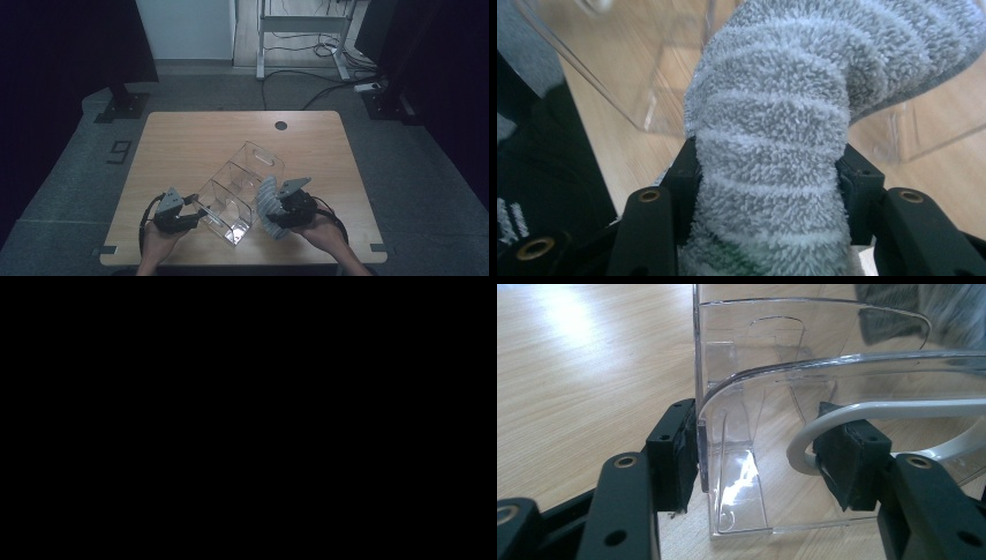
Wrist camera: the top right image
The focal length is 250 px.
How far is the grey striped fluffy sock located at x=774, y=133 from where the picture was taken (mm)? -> 70 millimetres
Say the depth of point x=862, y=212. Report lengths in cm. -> 7.3 centimetres
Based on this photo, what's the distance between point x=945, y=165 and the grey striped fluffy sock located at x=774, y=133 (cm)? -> 22.3 centimetres
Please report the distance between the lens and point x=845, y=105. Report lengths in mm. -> 74 millimetres
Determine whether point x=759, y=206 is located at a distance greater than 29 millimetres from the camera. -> yes
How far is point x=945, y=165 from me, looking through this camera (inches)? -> 8.4 inches
